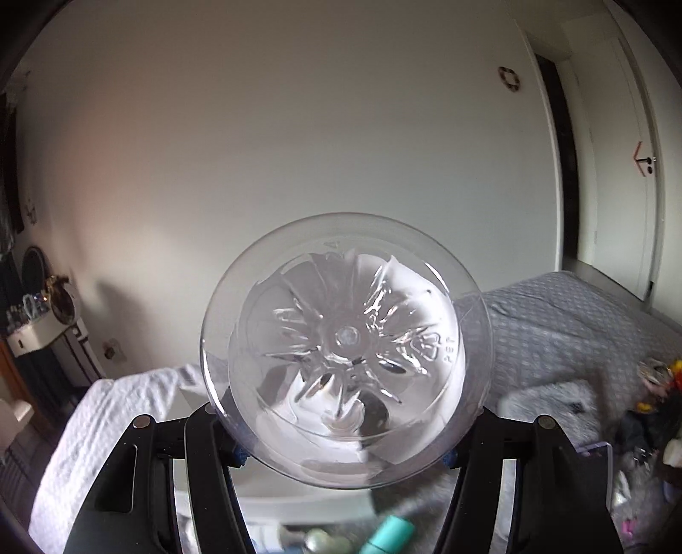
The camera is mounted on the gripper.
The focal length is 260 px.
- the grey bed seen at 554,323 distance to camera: 19.6 in
